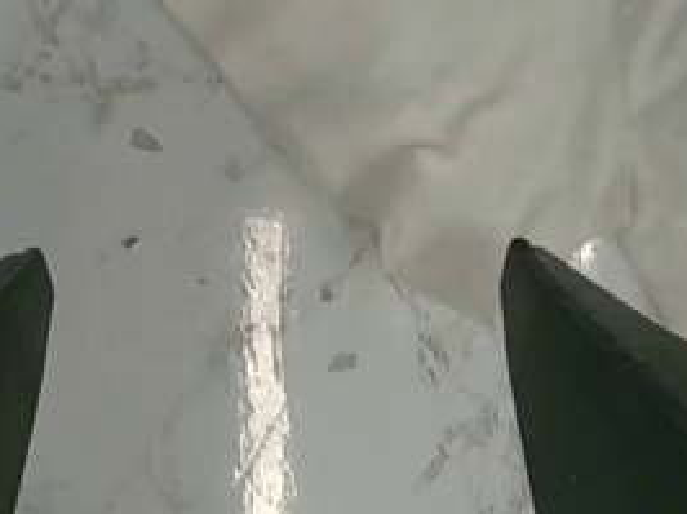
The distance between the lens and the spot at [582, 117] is thirty-nine centimetres.
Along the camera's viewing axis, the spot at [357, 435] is thirty-seven centimetres out.
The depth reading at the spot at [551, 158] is thirty-eight centimetres.
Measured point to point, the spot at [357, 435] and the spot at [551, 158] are twelve centimetres apart.
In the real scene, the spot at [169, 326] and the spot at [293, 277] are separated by five centimetres, point to point.
